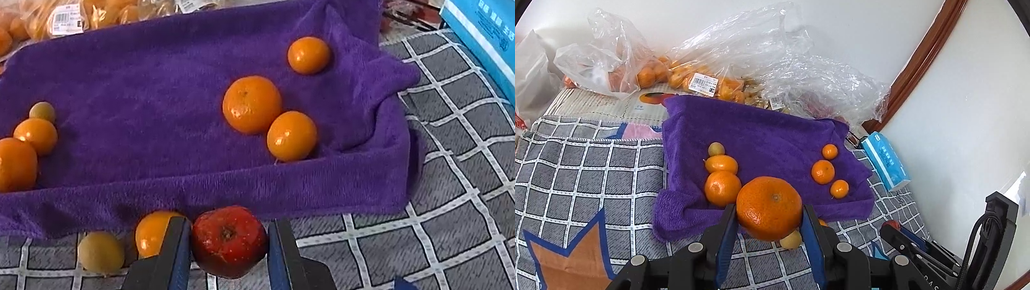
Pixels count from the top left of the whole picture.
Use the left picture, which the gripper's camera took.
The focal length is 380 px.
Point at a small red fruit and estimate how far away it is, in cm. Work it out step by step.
Pixel: (230, 240)
Opposite edges: (221, 208), (238, 278)
Span in pixels = √((238 − 221)² + (278 − 208)²) = 72 px
Physical span ≈ 2.2 cm
Distance = focal length × physical span / span in pixels = 380 × 2.2 / 72 = 11.6 cm
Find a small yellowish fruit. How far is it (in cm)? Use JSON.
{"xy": [100, 251], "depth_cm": 20.4}
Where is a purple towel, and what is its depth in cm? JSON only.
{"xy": [149, 96], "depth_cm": 32.2}
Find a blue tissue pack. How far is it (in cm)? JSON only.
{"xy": [513, 43], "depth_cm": 24.1}
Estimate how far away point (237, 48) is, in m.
0.358
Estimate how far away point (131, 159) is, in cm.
27.3
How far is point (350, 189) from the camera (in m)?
0.213
